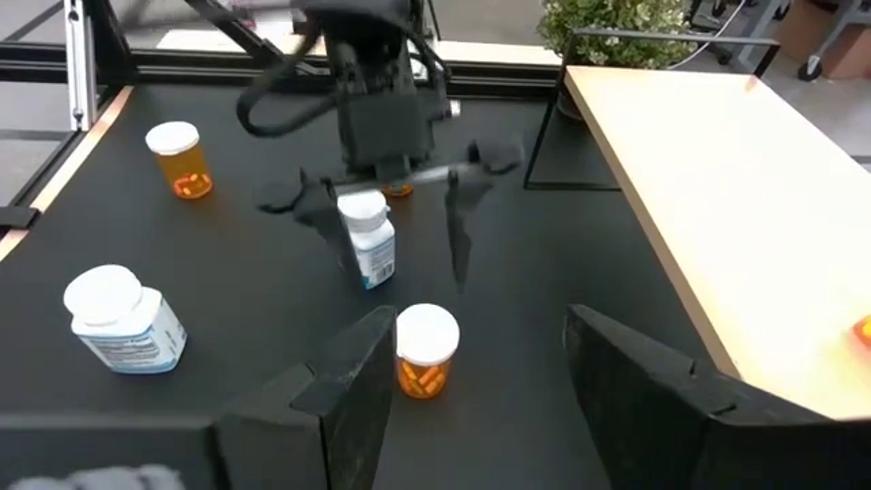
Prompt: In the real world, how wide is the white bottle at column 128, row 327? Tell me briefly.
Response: About 5.7 cm.

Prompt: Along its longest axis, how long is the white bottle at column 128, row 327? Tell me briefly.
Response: I'd put the white bottle at column 128, row 327 at 9.2 cm.

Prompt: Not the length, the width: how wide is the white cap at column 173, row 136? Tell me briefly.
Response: It's about 4.5 cm across.

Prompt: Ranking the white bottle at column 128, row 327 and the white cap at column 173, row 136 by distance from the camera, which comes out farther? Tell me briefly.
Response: The white cap is more distant.

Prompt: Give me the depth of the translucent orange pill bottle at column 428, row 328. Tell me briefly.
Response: 29.9 cm.

